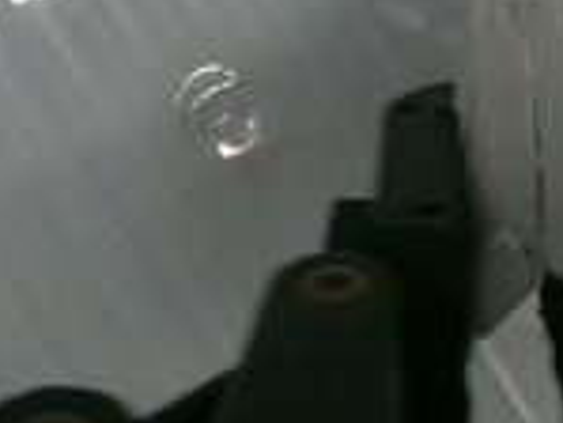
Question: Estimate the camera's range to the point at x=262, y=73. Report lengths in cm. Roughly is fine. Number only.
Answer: 12

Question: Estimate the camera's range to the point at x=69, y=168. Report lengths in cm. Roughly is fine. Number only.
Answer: 13

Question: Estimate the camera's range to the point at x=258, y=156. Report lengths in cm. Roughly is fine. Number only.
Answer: 13

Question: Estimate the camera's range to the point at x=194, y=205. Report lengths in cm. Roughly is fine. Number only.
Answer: 13

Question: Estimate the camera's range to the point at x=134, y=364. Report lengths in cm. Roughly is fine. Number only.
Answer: 14

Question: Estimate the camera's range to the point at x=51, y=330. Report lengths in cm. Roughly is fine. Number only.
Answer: 14

